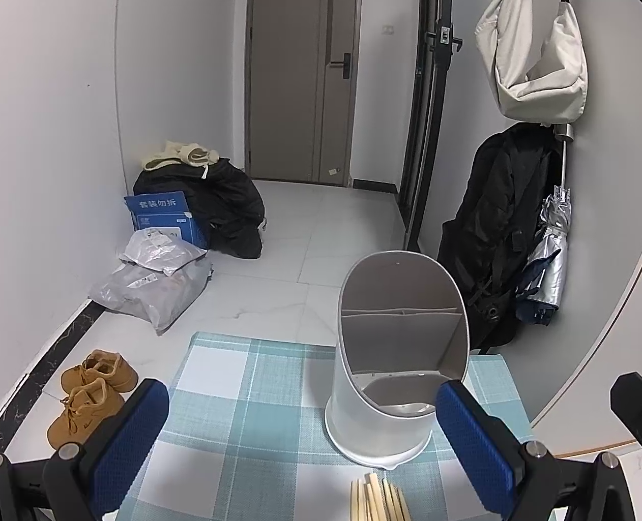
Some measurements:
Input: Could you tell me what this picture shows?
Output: A robot gripper reaches toward a white divided container and some light wooden sticks on a checkered cloth, with brown shoes, bags, a blue box and a door in the hallway beyond.
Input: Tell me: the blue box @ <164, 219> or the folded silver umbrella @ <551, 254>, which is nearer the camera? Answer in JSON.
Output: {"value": "folded silver umbrella"}
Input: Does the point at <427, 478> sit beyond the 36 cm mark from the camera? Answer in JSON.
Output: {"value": false}
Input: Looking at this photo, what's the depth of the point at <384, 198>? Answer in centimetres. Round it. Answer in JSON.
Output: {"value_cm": 234}
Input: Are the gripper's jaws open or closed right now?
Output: The gripper is open, with its two blue-padded jaws spread wide apart.
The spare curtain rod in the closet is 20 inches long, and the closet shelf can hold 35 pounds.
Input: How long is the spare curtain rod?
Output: The spare curtain rod is 20 inches long.
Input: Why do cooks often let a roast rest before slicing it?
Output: Resting helps the meat hold on to its juices, so less runs out when it is cut.
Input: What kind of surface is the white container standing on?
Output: It stands on a teal and white checkered cloth.
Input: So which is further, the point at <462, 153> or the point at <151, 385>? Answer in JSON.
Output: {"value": "point at <462, 153>"}
